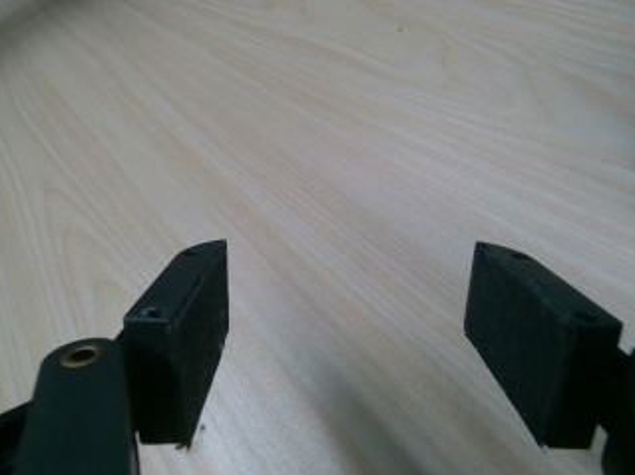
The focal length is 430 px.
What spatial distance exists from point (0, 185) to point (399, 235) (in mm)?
223

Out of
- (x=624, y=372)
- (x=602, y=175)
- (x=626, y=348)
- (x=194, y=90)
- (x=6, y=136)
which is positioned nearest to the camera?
(x=624, y=372)

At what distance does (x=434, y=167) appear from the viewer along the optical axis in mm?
161

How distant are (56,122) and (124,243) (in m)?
0.129

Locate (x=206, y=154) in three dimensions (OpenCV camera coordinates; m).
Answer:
(-0.052, -0.039, 0.201)

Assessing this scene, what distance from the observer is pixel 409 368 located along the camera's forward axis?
12.4cm

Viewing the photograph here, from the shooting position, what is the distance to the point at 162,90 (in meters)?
0.244

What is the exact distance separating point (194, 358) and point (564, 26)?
0.198 metres

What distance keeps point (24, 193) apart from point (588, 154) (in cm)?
25.8

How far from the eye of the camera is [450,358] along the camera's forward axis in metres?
0.123

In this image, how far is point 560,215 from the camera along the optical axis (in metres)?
0.137

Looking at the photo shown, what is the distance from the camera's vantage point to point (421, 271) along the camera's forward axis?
140mm

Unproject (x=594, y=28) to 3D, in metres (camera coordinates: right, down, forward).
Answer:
(0.112, -0.085, 0.177)

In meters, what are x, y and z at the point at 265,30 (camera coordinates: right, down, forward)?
(-0.030, -0.119, 0.248)

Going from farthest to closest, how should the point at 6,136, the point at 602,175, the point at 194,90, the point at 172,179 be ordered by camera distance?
1. the point at 6,136
2. the point at 194,90
3. the point at 172,179
4. the point at 602,175

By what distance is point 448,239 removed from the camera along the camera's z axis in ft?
0.470

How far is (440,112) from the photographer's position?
0.175 metres

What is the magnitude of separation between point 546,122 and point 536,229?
4.7 centimetres

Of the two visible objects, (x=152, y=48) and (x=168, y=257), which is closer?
(x=168, y=257)

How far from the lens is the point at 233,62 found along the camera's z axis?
239mm

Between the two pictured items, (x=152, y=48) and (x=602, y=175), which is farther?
(x=152, y=48)

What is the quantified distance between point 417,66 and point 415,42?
0.059 ft

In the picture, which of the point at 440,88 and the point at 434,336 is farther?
the point at 440,88
